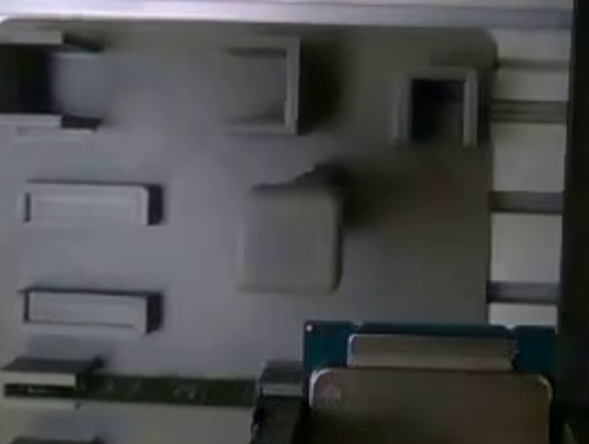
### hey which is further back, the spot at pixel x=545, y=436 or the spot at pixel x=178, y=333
The spot at pixel x=178, y=333

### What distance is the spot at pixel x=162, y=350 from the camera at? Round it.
40 cm

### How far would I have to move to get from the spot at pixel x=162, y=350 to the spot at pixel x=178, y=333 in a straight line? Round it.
1 cm

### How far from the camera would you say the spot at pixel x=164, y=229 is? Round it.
39 cm

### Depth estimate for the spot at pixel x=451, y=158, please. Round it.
37 cm

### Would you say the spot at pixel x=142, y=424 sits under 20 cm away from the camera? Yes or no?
No

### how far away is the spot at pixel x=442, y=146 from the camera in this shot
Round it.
37 cm

